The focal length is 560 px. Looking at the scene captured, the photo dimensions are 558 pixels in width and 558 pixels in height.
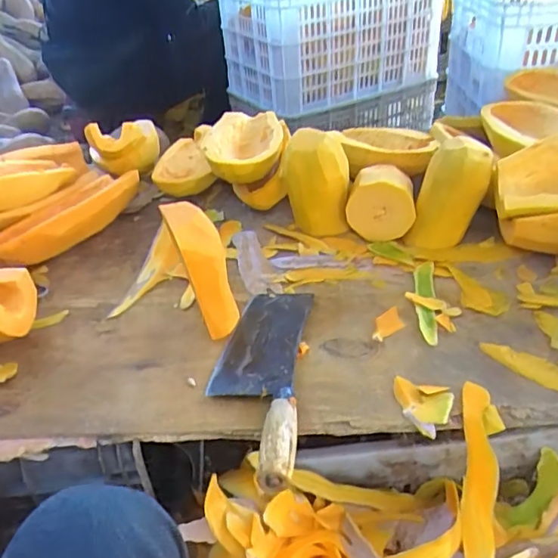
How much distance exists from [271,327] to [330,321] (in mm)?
66

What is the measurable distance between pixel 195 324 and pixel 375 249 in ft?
0.78

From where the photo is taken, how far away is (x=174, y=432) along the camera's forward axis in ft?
1.66

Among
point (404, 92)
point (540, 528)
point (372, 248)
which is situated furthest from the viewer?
point (404, 92)

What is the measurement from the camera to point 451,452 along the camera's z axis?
56.8cm

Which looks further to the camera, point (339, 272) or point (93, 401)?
point (339, 272)

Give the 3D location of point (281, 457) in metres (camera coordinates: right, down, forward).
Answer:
(0.002, 0.140, 0.437)

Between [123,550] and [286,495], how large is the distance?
0.22 meters

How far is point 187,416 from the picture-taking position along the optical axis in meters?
0.52

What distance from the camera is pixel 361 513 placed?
0.54 m

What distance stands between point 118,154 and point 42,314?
29.4cm

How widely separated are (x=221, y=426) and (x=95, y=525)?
0.18m

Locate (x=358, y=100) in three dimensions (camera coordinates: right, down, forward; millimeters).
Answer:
(167, -373, 1162)

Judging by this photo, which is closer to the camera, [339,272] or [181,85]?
[339,272]

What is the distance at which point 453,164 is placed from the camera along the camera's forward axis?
2.139ft

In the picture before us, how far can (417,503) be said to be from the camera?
0.58m

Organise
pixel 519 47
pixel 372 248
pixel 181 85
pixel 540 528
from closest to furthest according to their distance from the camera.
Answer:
pixel 540 528, pixel 372 248, pixel 519 47, pixel 181 85

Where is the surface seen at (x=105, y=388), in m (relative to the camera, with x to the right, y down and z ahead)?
(-0.174, 0.109, 0.555)

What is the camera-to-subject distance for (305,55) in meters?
1.01

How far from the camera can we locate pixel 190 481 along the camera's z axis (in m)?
0.84

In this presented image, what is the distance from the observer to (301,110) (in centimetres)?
119.1

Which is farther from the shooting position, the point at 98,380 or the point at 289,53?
the point at 289,53

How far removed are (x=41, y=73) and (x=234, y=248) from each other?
5.941 feet
